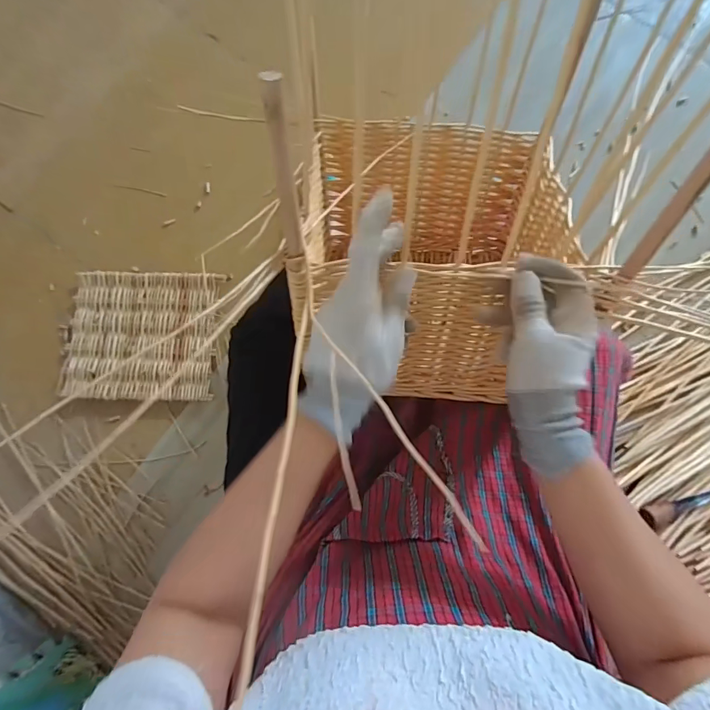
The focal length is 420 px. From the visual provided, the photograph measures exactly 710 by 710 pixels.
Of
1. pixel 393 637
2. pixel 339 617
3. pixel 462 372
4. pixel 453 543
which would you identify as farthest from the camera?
pixel 462 372

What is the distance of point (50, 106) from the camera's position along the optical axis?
0.905 m

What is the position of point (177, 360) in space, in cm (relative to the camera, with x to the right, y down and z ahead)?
(-37.5, 1.3, 87.3)

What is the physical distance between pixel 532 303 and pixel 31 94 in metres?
1.139

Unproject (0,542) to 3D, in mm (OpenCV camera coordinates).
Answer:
(-710, 377, 812)

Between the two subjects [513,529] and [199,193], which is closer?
[513,529]

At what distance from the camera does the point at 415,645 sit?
269mm

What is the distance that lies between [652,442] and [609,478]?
23.48 inches

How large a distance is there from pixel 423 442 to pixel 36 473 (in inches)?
31.62

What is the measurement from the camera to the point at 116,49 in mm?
940

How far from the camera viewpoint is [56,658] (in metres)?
0.721

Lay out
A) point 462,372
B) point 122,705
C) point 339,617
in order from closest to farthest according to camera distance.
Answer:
point 122,705
point 339,617
point 462,372

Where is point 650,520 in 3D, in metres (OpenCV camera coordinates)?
(0.518, 0.291, 0.733)

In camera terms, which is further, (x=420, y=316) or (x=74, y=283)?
(x=74, y=283)

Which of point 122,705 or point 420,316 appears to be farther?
point 420,316

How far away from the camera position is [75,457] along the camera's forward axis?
2.812ft

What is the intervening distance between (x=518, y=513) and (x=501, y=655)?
0.818ft

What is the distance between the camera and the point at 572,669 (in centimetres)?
24.8

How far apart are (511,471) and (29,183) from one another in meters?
1.101

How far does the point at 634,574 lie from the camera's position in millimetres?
324

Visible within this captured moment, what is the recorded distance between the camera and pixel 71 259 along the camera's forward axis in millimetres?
903

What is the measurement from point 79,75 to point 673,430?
1429mm

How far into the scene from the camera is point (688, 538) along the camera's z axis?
726mm
